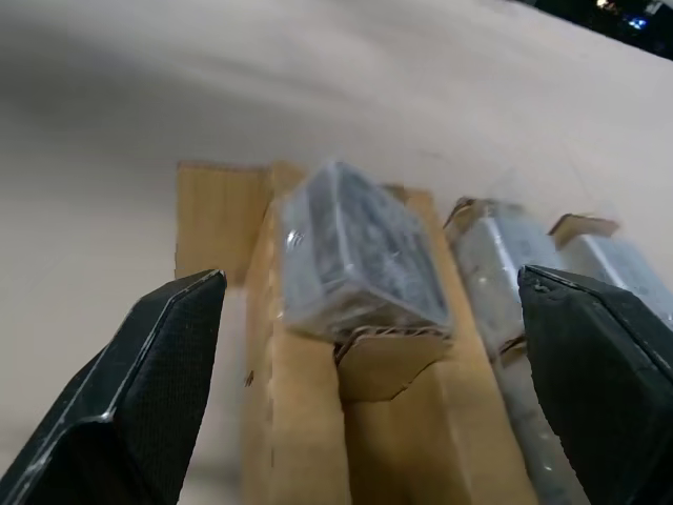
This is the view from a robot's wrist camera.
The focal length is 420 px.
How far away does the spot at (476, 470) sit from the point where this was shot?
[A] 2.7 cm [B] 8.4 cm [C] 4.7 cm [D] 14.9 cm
B
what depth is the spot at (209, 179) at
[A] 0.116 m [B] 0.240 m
A
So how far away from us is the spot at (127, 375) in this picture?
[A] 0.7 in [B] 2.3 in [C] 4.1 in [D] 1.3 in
B
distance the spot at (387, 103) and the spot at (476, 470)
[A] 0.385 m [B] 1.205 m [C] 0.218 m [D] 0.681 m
C
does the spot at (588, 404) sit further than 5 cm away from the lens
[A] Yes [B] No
A
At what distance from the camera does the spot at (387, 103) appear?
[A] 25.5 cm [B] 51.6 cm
A
